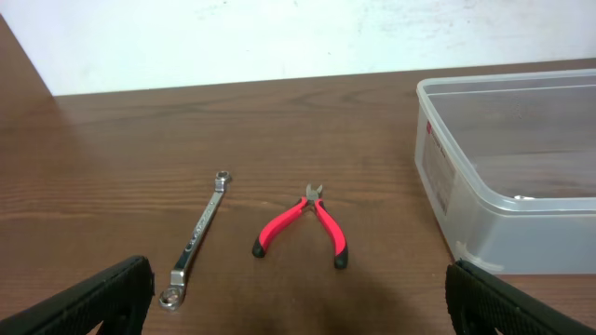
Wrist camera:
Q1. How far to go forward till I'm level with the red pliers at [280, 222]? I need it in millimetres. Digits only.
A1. 174

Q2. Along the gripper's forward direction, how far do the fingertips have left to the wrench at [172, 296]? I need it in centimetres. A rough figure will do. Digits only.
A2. 11

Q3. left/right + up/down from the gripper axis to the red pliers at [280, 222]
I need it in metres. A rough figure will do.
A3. left 0.02, then down 0.11

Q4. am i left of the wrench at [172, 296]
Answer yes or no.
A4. no

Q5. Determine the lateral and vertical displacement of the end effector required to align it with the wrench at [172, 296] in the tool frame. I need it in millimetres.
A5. left 107, then down 138

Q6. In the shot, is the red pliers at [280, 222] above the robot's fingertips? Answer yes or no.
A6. yes

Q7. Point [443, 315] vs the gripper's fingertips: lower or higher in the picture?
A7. lower

